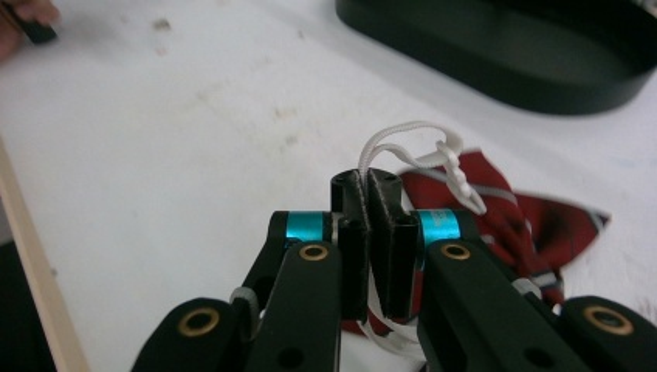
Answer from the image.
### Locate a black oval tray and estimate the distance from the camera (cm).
column 502, row 47, 30.4 cm

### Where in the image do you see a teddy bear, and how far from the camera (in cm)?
There isn't a teddy bear in this view.

